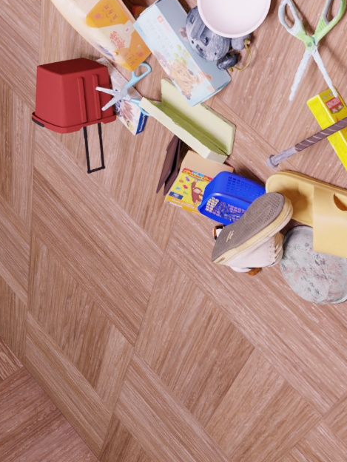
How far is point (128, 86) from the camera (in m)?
1.285
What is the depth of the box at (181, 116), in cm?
123.1
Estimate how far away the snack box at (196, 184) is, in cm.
126.4
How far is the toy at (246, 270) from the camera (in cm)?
128.3
